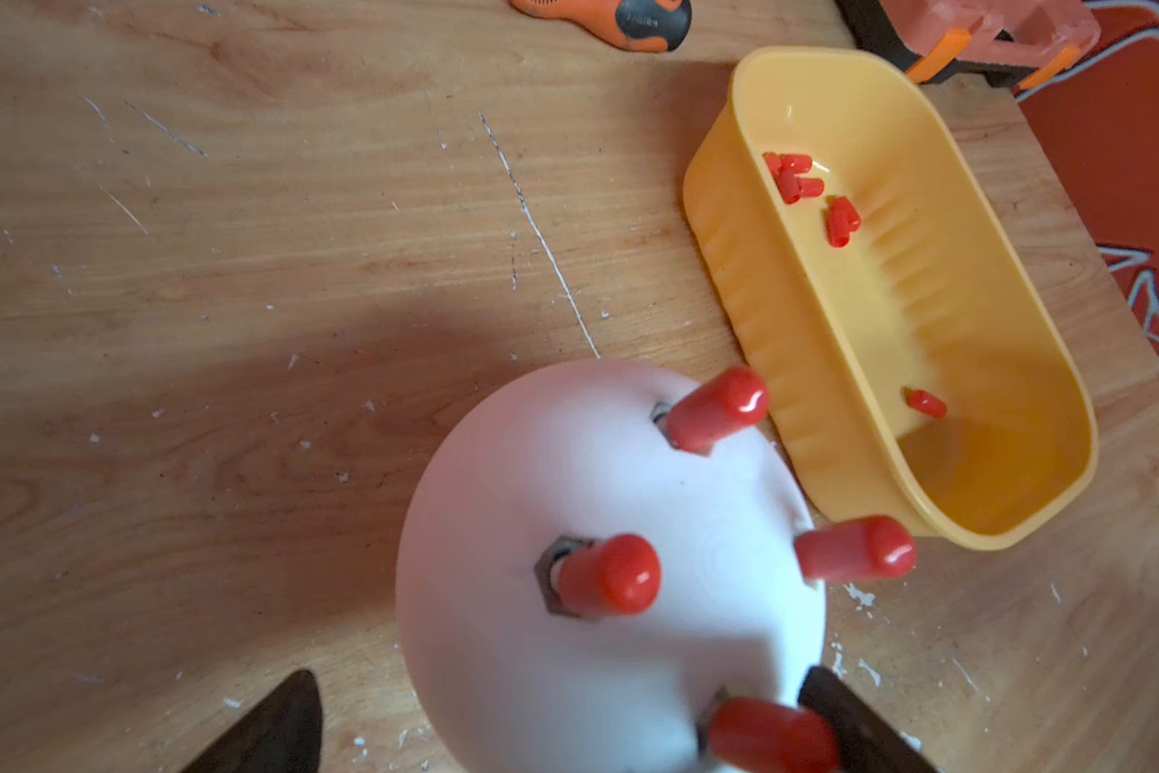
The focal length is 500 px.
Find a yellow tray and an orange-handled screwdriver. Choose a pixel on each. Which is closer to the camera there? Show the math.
Yellow tray: pixel (912, 308), depth ~ 32.1 cm
Orange-handled screwdriver: pixel (637, 15), depth ~ 28.9 cm
Depths: 28.9 < 32.1
Closer: orange-handled screwdriver
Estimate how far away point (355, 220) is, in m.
0.219
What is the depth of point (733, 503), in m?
0.105
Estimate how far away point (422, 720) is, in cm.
17.5
